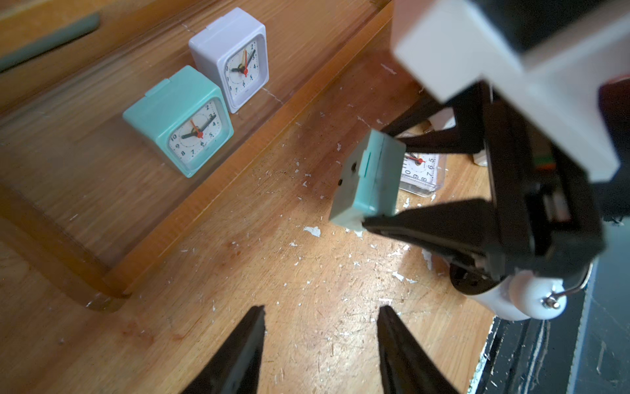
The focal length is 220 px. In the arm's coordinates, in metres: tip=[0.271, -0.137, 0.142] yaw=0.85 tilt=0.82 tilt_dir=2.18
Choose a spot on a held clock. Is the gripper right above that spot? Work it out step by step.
Held clock: pixel (370, 171)
Going straight down, the gripper lands at: (285, 290)
Offset right in the picture ≈ 0.048 m
Offset up in the picture ≈ 0.081 m
Picture right, in the arm's axes = (cos(yaw), sin(yaw)) = (cos(0.85), sin(0.85)) = (0.660, 0.751)
Picture up, in the arm's axes = (-sin(yaw), cos(yaw)) = (-0.751, 0.660)
Move = offset right · picture right + offset up · picture up = 0.048 · (0.660, 0.751) + 0.081 · (-0.751, 0.660) = (-0.029, 0.090) m
Target = tip + move = (0.271, -0.137) + (-0.029, 0.090) = (0.242, -0.047) m
Distance to move = √((-0.029)² + 0.090²) = 0.095 m
Lined up (within 0.02 m)? 0.095 ≥ 0.02, so no
